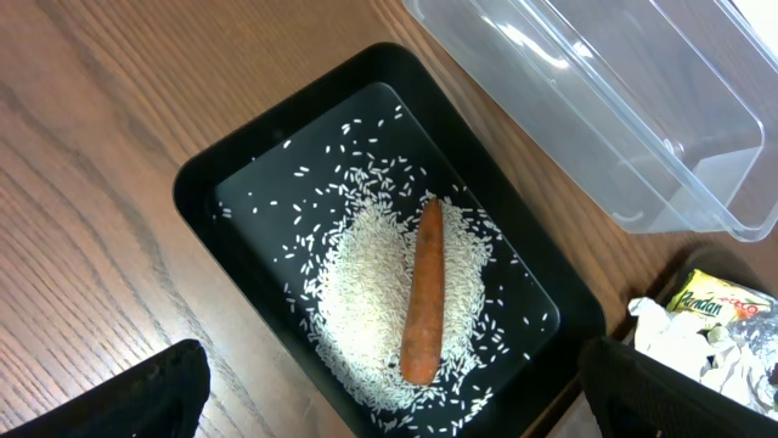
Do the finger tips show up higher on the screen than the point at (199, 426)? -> Yes.
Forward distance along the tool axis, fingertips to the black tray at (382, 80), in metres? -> Roughly 0.250m ahead of the tips.
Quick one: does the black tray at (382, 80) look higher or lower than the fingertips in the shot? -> The black tray at (382, 80) is higher in the shot.
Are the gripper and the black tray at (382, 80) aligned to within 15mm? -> no
